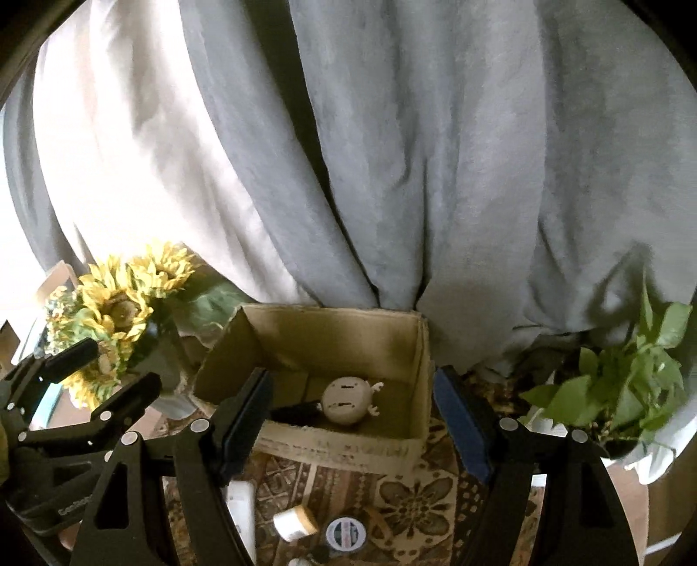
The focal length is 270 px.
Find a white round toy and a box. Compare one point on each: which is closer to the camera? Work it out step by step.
White round toy: pixel (346, 399), depth ~ 32.5 cm
Box: pixel (331, 449), depth ~ 21.5 cm
Comparison: 21.5 < 32.5
Closer: box
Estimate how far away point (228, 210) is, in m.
0.308
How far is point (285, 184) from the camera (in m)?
0.198
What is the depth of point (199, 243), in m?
0.287
